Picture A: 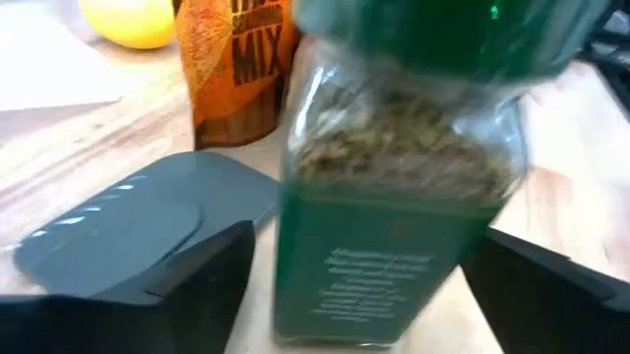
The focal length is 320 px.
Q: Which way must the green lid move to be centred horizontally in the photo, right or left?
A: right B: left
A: B
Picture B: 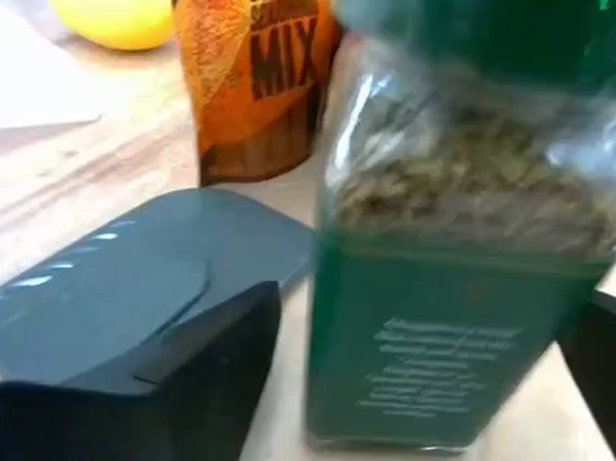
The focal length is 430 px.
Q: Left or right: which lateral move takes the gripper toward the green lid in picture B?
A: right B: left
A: A
